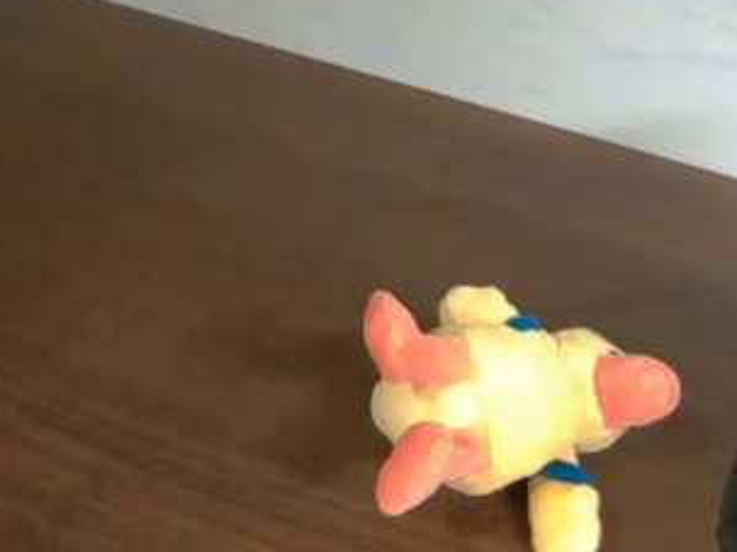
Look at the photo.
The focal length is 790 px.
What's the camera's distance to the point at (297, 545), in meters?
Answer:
0.285 m
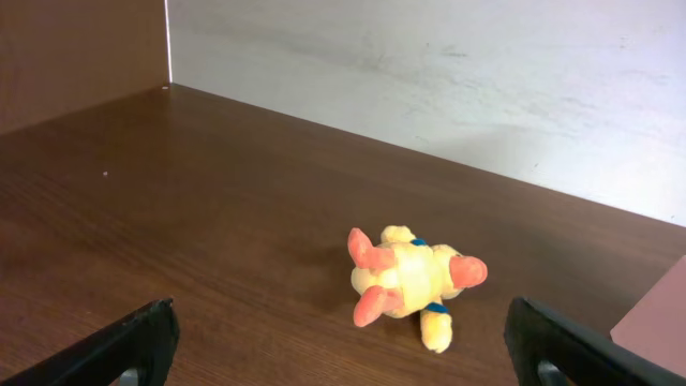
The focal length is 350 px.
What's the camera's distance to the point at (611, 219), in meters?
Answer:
0.534 m
